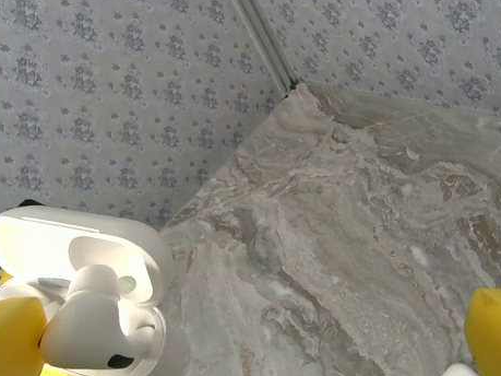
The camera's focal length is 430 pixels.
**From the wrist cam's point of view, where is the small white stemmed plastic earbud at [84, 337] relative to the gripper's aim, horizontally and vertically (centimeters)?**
Left: 3.9 cm / down: 0.6 cm.

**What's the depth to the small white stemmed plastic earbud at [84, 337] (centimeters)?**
9.5 cm.

